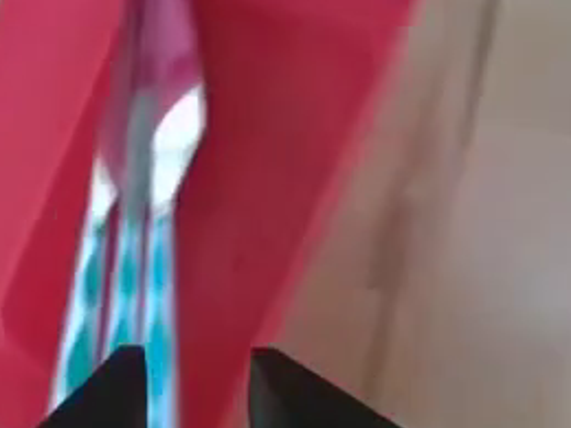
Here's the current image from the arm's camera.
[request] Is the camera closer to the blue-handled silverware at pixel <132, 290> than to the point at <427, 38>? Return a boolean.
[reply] true
